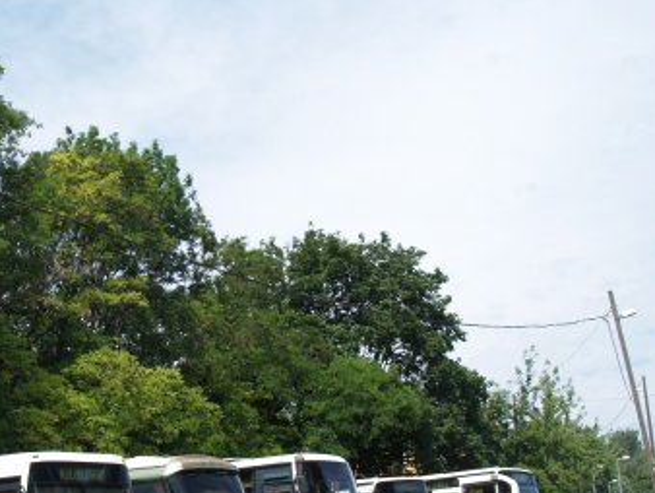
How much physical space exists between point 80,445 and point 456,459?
21434 mm

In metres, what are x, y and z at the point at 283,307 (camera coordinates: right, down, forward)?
(-1.81, 2.54, 53.11)

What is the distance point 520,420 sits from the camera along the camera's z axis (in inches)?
2254

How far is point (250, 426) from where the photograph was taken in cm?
4429

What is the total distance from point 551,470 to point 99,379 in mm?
24058

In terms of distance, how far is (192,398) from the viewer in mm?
38417

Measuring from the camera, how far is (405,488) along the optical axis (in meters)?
30.2

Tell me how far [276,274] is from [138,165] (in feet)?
42.3

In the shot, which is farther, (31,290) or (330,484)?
(31,290)

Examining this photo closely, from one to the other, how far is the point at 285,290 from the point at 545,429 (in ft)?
41.4

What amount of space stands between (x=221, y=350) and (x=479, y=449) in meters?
13.1

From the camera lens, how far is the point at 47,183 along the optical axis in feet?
115

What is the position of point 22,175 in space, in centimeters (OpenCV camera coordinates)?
(-828, -197, 3406)

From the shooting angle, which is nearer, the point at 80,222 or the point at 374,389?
the point at 80,222

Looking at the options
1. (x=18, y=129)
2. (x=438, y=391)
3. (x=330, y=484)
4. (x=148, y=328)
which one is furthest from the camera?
(x=438, y=391)

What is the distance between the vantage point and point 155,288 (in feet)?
142

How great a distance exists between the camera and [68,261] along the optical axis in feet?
131

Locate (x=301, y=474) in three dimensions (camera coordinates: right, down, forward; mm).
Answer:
(-511, 4613, 25595)

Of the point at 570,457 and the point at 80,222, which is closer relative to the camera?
the point at 80,222

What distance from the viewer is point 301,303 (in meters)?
55.5

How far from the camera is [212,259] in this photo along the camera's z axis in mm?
50196

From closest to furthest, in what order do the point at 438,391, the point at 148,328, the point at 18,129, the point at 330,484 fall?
the point at 330,484 < the point at 18,129 < the point at 148,328 < the point at 438,391

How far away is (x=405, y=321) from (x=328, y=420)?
314 inches
